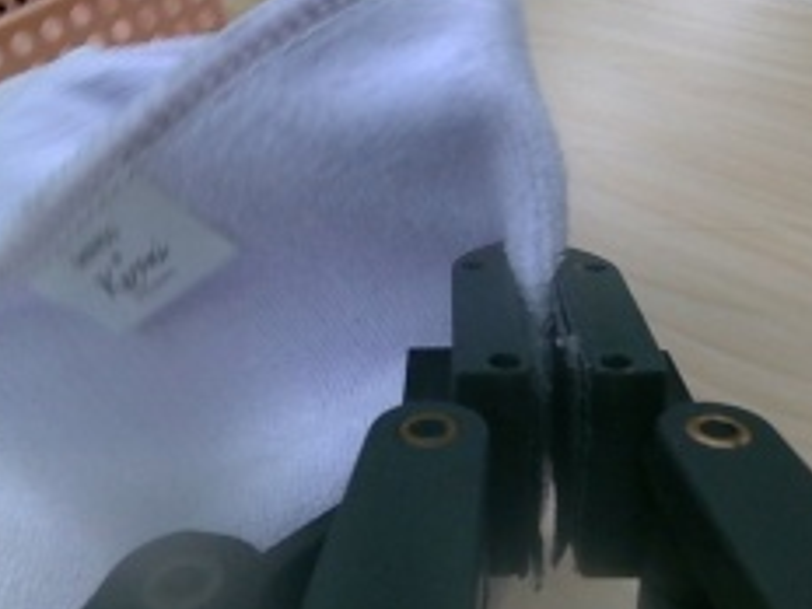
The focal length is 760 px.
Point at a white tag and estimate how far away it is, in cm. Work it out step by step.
Position in the image: (138, 257)
Edge pixels: (89, 222), (170, 303)
Size in the image = sqrt((170 - 89)**2 + (303 - 222)**2) = 115 px
Actual size ~ 2.4 cm
Depth = focal length * actual size / size in the image = 760 * 2.4 / 115 = 15.9 cm
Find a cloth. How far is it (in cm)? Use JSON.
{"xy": [64, 344], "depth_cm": 17.3}
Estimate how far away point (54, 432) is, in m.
0.179
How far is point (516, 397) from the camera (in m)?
0.078
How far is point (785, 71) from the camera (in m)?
0.363
